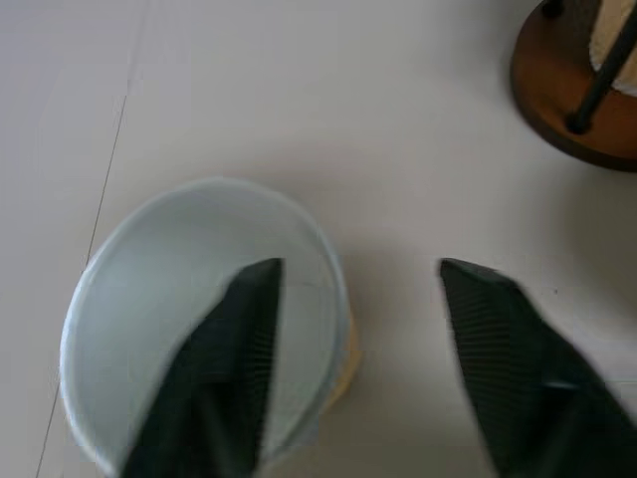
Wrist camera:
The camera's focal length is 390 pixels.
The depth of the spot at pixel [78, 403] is 9.1 cm.
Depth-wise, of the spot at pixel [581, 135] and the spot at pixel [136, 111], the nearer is the spot at pixel [581, 135].
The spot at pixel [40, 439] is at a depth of 18.9 cm.
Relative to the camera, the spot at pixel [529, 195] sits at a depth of 16.7 cm.
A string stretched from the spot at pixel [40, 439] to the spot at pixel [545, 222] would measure 25.5 cm.
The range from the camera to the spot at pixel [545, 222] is 16.2 cm.
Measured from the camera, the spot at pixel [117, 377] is 10.3 cm away.
